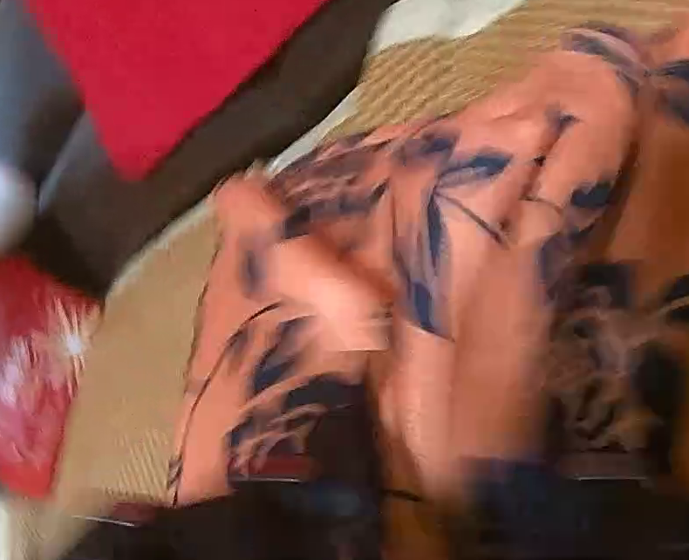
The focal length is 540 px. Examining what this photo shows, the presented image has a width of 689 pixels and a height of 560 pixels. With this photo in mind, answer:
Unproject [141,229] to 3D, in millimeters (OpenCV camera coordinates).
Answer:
(-243, -54, 607)

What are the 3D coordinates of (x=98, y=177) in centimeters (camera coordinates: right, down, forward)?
(-29.3, -11.1, 57.5)

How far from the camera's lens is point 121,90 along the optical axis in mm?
477

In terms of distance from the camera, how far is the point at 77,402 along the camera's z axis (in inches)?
25.49

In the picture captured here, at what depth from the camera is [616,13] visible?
0.678 feet

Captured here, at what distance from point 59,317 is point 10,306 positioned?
7.7 centimetres

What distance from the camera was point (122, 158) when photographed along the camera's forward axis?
537 mm

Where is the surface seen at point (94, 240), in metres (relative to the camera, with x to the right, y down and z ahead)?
(-0.335, -0.044, 0.659)

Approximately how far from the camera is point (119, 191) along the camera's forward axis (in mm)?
577

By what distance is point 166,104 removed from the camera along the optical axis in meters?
0.47

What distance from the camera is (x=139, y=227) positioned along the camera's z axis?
60.6 centimetres

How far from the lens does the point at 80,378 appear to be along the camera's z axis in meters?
0.67

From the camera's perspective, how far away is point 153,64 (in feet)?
1.44
